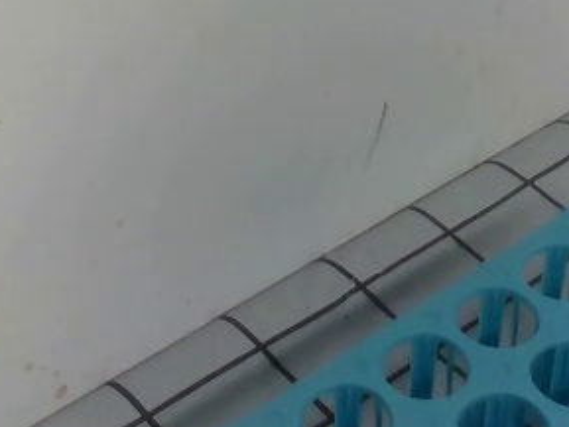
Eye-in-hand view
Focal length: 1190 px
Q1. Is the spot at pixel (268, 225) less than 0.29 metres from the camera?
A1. nope

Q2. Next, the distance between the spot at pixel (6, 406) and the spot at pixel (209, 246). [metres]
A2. It comes to 0.084 metres.

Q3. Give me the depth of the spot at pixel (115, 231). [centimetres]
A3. 39.5 centimetres from the camera.

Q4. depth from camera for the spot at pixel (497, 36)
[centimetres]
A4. Looks like 47.7 centimetres.

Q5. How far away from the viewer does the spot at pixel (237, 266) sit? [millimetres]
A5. Depth: 445 millimetres.

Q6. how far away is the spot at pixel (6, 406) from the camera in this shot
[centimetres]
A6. Roughly 40.7 centimetres from the viewpoint.

